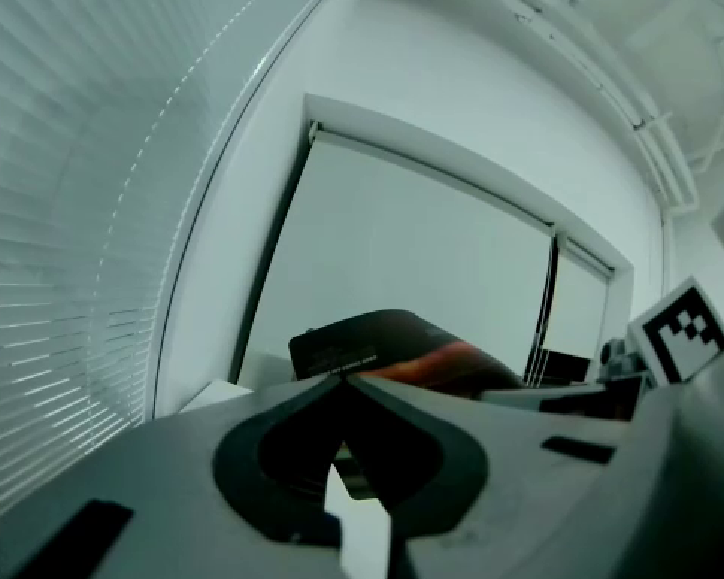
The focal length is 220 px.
1. Give me the range from the camera to the surface at 450,391. [inches] Number only.
7.1
2. Compute the depth of the surface at 341,276 in camera coordinates. [inches] Number only.
31.4
3. So how far away from us is the surface at 229,61 in this picture? [inches] Number only.
9.3
4. Could you work out the distance between the surface at 450,391 and the surface at 251,288? [inches] Number only.
31.7
